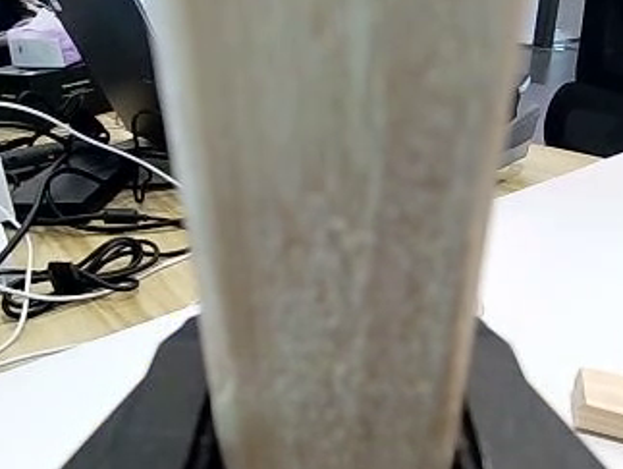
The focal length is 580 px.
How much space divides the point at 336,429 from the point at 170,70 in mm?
35

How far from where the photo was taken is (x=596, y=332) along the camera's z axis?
391mm

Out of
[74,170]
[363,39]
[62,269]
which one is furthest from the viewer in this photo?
[74,170]

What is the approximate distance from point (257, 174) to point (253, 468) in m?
0.030

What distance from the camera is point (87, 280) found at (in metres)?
0.488

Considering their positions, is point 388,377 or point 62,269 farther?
point 62,269

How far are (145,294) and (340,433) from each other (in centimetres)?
44.9

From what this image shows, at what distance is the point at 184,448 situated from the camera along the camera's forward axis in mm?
59

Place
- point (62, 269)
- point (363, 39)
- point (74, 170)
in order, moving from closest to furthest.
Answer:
point (363, 39) < point (62, 269) < point (74, 170)

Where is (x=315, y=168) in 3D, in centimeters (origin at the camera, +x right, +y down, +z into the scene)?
(0.0, -0.5, 4.8)

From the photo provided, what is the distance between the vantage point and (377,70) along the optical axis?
0.045 m

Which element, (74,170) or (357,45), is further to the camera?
(74,170)

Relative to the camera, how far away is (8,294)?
1.549 ft

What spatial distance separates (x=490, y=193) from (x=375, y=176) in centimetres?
1.0

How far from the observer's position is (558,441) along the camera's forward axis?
59mm

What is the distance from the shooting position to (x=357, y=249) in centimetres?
5.1

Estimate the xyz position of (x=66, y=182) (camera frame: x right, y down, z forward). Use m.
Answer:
(-0.268, -0.055, 0.666)

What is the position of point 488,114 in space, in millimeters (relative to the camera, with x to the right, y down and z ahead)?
(14, -9, 46)

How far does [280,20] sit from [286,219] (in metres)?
0.015

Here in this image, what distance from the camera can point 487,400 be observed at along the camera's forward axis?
64 mm

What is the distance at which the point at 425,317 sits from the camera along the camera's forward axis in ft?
0.171

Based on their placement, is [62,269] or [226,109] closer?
[226,109]

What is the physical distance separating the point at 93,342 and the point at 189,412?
371 mm
